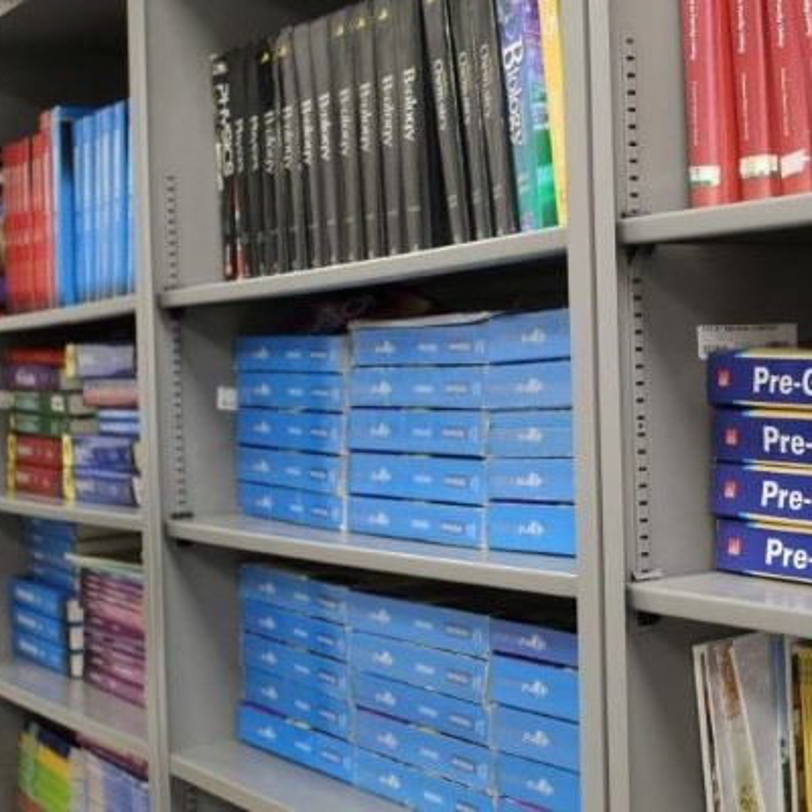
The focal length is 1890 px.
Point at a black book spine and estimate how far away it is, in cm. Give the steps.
Position in the image: (346, 141)
Edges: (340, 11), (354, 260)
Apparent span = sqrt((354 - 340)^2 + (260 - 11)^2) = 249 px
Actual span: about 28.5 cm
Distance from the camera = focal length * actual span / apparent span = 1890 * 28.5 / 249 = 216.3 cm
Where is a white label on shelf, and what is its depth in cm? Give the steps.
Position in the image: (743, 337)
Edges: (697, 340), (796, 333)
Apparent span = sqrt((796 - 697)^2 + (340 - 333)^2) = 99 px
Actual span: about 9.6 cm
Distance from the camera = focal length * actual span / apparent span = 1890 * 9.6 / 99 = 183.3 cm
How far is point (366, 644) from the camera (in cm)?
216.4
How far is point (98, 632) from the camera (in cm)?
278.7
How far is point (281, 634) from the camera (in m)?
2.33
